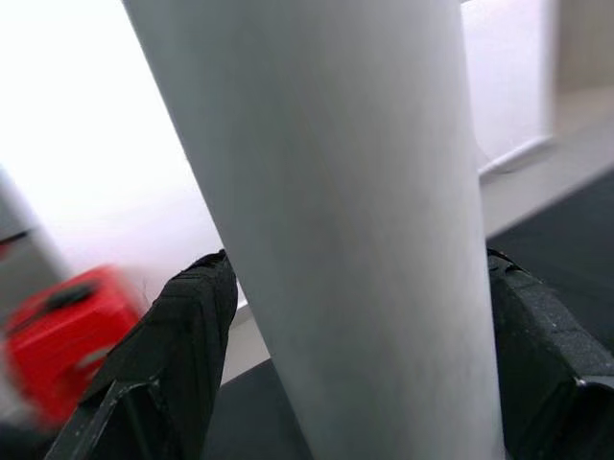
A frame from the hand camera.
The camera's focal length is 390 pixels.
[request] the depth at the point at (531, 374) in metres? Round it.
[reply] 0.07 m.
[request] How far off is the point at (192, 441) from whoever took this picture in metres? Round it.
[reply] 0.07 m.
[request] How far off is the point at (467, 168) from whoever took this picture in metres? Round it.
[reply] 0.06 m.
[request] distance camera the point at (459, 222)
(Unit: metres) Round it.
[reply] 0.06 m.
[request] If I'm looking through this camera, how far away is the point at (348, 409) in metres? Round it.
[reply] 0.06 m.
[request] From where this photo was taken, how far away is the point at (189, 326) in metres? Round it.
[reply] 0.07 m.
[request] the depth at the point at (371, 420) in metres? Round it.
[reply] 0.06 m.
